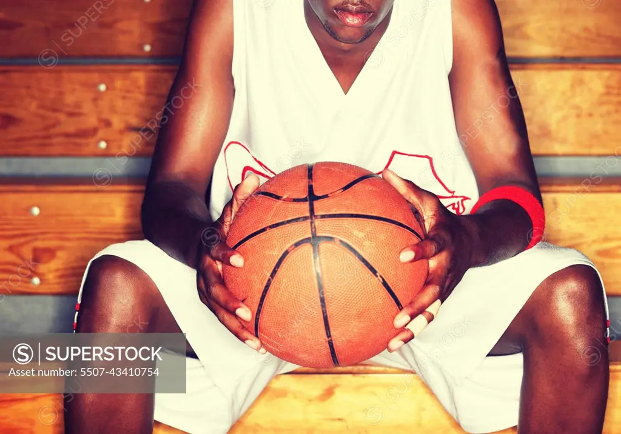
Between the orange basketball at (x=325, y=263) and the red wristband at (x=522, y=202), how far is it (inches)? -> Estimated: 13.0 in.
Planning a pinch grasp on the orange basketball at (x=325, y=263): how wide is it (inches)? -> The orange basketball at (x=325, y=263): about 9.2 in.
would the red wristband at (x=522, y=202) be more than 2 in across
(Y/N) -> Y
